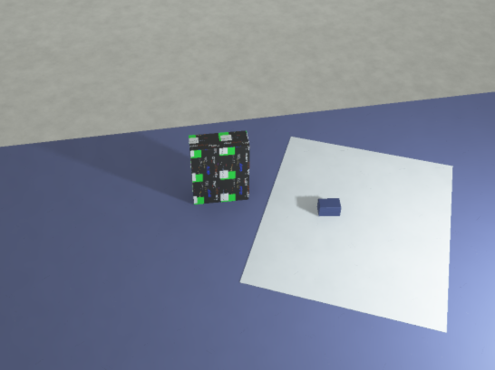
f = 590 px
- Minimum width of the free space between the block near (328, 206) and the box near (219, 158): 5.2 inches
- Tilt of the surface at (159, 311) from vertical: 90°
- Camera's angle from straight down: 45°
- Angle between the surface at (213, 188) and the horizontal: 90°
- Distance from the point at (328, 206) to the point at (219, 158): 8.8 inches
